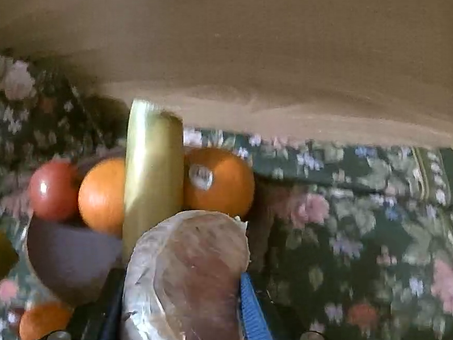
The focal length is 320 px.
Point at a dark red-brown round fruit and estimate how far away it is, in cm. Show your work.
Pixel: (53, 187)
Edge pixels: (53, 160), (53, 221)
Span in the image = 221 - 160 = 61 px
Real span ≈ 4.8 cm
Depth = focal length * real span / span in the image = 320 * 4.8 / 61 = 25.2 cm
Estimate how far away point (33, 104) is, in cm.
32.9
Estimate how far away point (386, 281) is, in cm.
19.7
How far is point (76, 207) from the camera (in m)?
0.247
